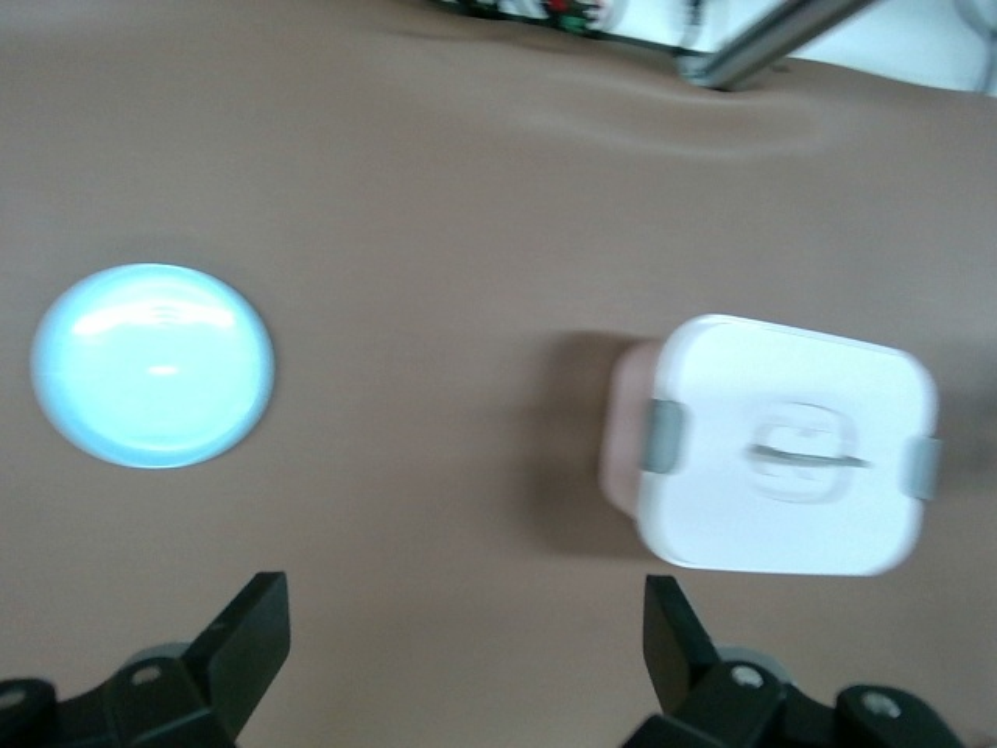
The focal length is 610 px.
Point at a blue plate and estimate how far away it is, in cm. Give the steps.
Pixel: (153, 366)
Edge pixels: (153, 264), (153, 468)
Span in the image = 468 - 264 = 204 px
Real span ≈ 18.6 cm
Depth = focal length × real span / span in the image = 610 × 18.6 / 204 = 55.6 cm
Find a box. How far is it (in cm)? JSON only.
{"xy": [787, 444], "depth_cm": 58.4}
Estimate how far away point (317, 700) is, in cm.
61.5
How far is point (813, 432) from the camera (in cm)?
59.4
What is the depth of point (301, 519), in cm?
60.2
